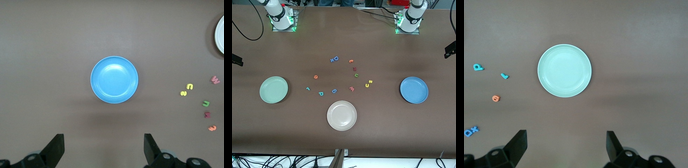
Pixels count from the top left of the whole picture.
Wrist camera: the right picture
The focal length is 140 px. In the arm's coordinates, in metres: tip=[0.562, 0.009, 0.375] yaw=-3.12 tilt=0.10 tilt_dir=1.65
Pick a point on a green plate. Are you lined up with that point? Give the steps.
Green plate: at (564, 70)
Going straight down, the gripper lands at: (572, 79)
Offset right in the image ≈ -0.029 m
Offset up in the image ≈ 0.037 m
Image right, in the arm's axes = (cos(yaw), sin(yaw)) = (cos(-3.12), sin(-3.12)) = (-1.000, -0.022)
Image up, in the arm's axes = (-sin(yaw), cos(yaw)) = (0.022, -1.000)
Move = offset right × image right + offset up × image up = -0.029 × (-1.000, -0.022) + 0.037 × (0.022, -1.000) = (0.030, -0.036) m
Target = tip + move = (0.562, 0.009) + (0.030, -0.036) = (0.592, -0.027) m
Length of the move = √(0.030² + (-0.036)²) = 0.047 m
Lined up (within 0.02 m)? 0.047 ≥ 0.02, so no
